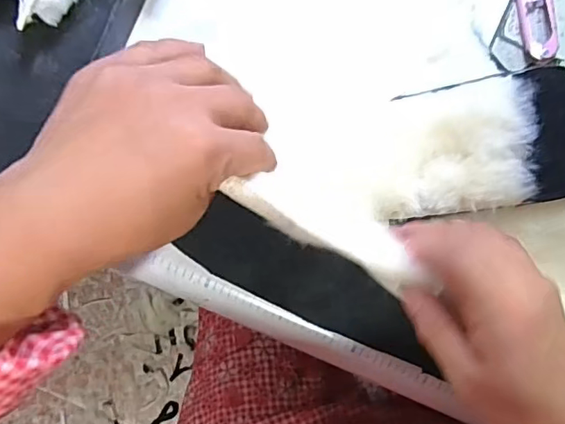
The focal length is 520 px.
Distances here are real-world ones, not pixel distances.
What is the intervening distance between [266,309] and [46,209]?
0.146m

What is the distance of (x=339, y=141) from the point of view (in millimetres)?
298

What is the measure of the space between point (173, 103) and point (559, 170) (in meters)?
0.200

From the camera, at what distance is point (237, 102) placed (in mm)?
248

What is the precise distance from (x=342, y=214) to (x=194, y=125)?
0.346ft

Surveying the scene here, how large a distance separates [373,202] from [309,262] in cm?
5.0

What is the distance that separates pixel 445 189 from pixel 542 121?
60 millimetres

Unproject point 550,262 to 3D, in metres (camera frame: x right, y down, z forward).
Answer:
(0.158, 0.030, 0.287)

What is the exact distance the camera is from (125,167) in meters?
0.208

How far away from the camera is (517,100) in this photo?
0.880ft

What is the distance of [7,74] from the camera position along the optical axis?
306 mm

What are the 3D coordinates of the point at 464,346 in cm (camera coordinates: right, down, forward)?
(8.5, 6.2, 22.4)

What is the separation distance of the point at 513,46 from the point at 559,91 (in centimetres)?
6.6

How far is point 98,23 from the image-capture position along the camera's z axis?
1.010 feet

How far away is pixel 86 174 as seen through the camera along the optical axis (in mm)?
210

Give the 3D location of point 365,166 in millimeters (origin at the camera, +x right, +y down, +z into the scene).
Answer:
(48, -24, 293)

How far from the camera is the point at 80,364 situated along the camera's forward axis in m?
1.049

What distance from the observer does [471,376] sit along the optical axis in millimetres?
220
